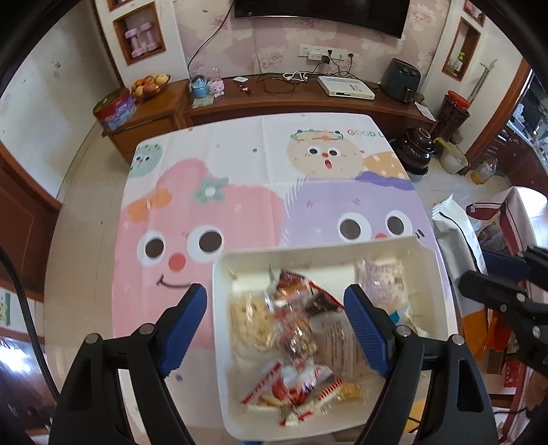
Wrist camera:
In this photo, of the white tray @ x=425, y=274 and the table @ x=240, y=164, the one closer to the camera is the white tray.
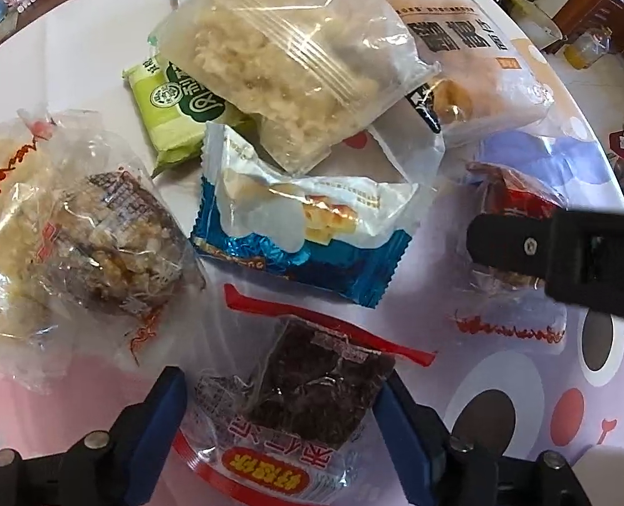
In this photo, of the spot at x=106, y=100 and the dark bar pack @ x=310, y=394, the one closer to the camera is the dark bar pack @ x=310, y=394.
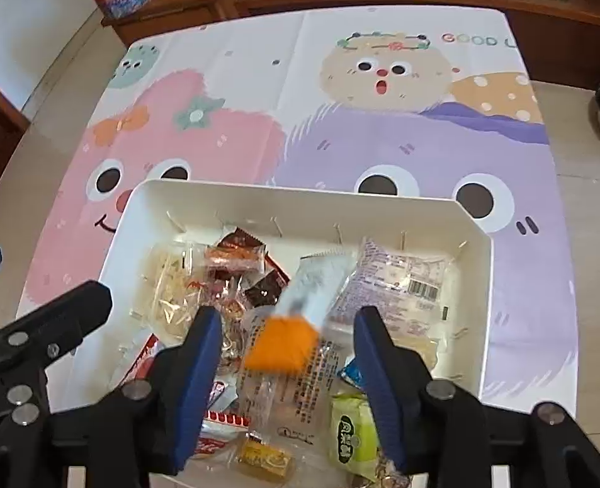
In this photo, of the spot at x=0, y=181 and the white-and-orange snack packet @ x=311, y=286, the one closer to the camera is the white-and-orange snack packet @ x=311, y=286.
